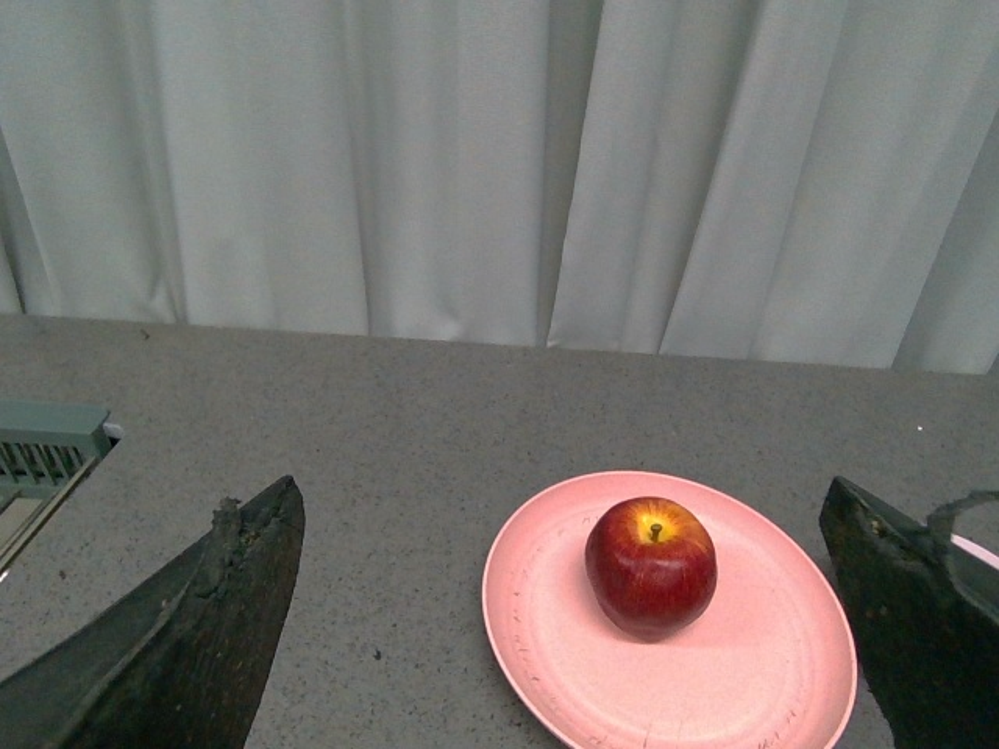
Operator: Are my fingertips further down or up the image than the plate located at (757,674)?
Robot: The fingertips are further up in the image.
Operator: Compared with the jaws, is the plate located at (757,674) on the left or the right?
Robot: Right.
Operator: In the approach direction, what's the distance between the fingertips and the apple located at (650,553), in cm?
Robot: 18.2 centimetres or so.
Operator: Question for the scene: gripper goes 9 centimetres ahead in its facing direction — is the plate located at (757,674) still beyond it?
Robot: yep
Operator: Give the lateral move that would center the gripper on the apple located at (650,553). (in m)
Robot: Around 0.077 metres right.
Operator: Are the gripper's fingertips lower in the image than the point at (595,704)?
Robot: Nope.
